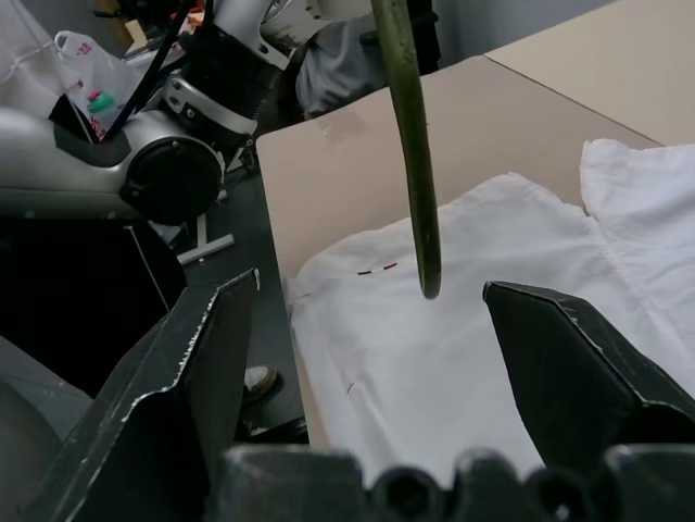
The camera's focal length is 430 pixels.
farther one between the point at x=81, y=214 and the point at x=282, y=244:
the point at x=282, y=244
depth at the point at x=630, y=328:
10.8 inches
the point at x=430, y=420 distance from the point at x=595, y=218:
8.5 inches
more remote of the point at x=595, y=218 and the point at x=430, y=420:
the point at x=595, y=218
